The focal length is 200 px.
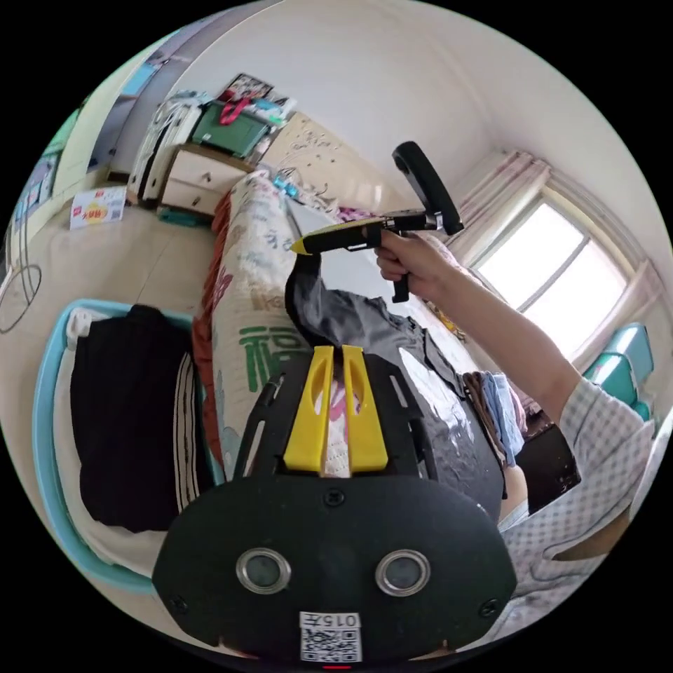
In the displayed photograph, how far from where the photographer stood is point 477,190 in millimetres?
1449

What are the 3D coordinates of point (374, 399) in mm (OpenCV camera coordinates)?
(15, 25, 84)

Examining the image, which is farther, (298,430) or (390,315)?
(390,315)

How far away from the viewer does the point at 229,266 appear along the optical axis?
331 mm

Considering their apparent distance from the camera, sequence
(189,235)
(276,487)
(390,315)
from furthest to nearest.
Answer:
(189,235), (390,315), (276,487)

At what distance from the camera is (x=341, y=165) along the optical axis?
4.256ft

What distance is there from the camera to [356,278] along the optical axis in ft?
1.90

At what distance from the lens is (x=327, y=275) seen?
17.59 inches

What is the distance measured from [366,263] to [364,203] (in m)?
1.34

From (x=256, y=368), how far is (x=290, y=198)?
42.80 inches

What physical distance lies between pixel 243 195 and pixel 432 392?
109.1cm

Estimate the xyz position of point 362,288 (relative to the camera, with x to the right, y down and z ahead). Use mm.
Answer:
(65, -154, 548)

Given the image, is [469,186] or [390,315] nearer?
[390,315]

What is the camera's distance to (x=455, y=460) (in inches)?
11.04

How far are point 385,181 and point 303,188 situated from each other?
100.1cm

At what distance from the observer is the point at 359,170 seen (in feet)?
4.56

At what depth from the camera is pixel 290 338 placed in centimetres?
25.8

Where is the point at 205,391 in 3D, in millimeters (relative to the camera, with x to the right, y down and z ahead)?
(-228, 83, 281)

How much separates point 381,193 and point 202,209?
1656 millimetres

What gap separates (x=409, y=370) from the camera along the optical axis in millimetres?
394

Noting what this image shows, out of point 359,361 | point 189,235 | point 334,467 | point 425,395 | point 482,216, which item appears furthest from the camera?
point 482,216

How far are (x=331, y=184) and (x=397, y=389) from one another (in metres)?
1.93

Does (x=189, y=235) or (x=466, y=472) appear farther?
(x=189, y=235)
